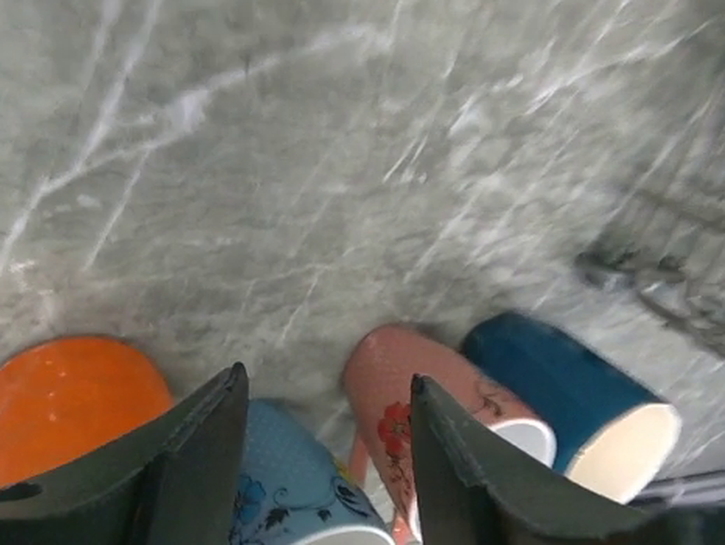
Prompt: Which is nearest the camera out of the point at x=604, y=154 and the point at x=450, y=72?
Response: point at x=450, y=72

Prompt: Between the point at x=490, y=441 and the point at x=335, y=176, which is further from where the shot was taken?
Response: point at x=335, y=176

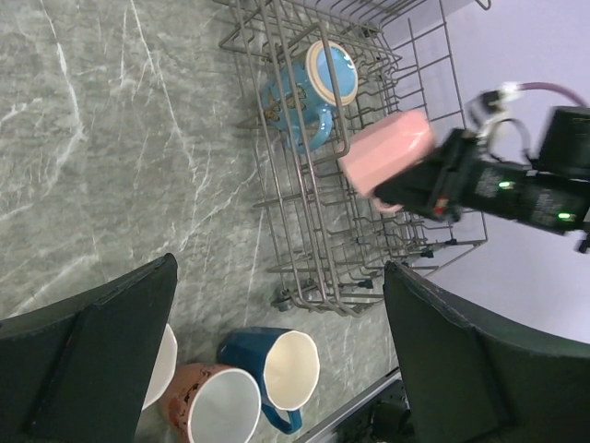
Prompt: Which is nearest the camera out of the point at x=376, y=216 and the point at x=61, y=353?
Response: point at x=61, y=353

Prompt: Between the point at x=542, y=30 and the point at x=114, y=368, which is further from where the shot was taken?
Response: point at x=542, y=30

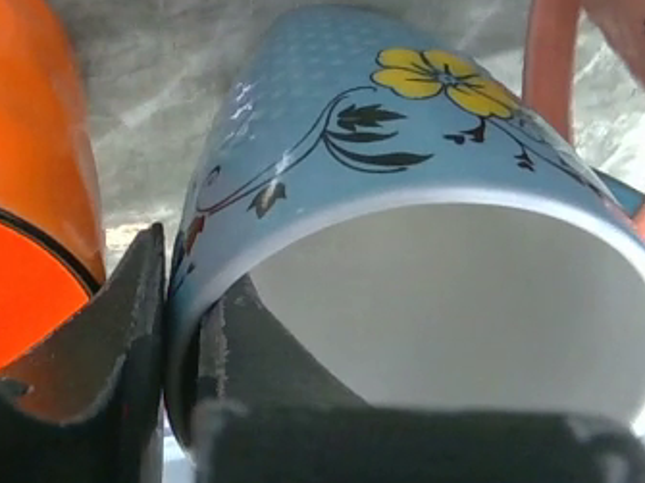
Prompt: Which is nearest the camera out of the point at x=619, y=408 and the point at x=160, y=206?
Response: point at x=619, y=408

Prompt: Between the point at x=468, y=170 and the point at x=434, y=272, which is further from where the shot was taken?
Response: point at x=434, y=272

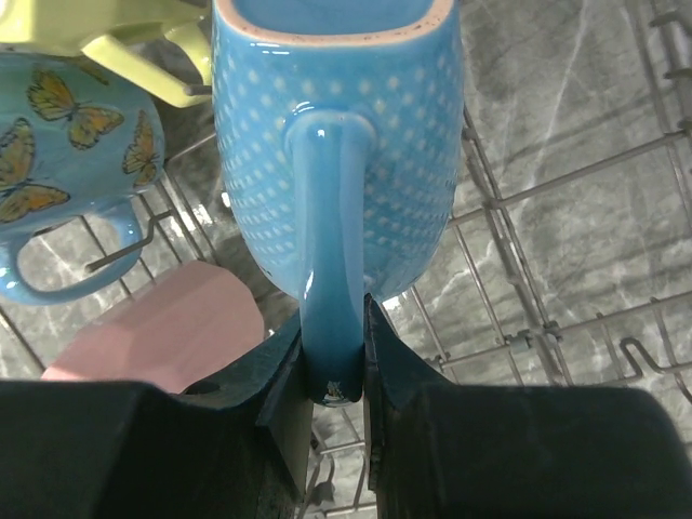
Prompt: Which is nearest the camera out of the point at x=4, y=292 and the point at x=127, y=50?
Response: point at x=127, y=50

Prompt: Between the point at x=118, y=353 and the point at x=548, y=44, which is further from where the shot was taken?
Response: point at x=548, y=44

